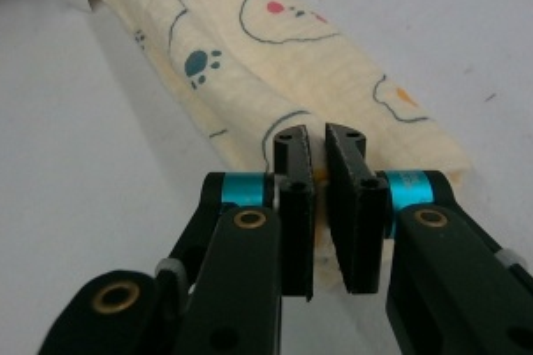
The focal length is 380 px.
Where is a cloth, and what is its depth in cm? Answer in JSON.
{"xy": [264, 72], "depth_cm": 17.2}
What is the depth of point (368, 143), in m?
0.130
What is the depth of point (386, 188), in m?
0.077
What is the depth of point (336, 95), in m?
0.153
